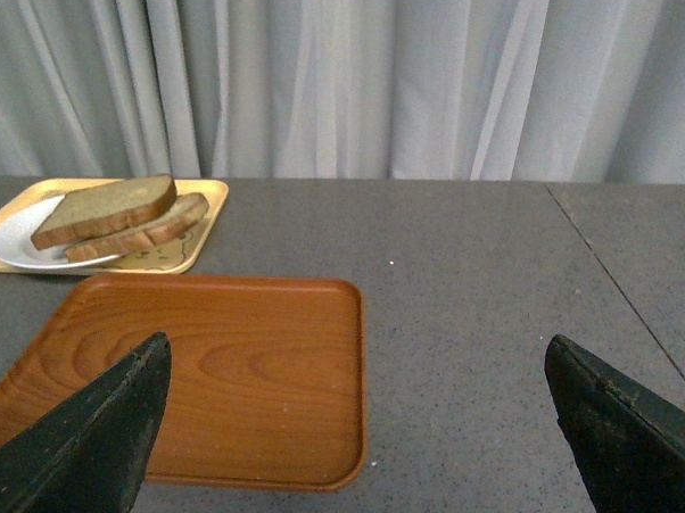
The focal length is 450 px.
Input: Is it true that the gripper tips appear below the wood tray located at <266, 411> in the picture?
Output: No.
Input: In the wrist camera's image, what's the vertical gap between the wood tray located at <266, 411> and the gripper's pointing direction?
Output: Looks like 229 mm down.
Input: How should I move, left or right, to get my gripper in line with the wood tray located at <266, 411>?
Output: Left, no doubt.
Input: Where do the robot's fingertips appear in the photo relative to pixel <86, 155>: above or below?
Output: The robot's fingertips appear below pixel <86, 155> in the photo.
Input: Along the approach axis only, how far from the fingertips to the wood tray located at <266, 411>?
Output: About 173 mm along the axis.
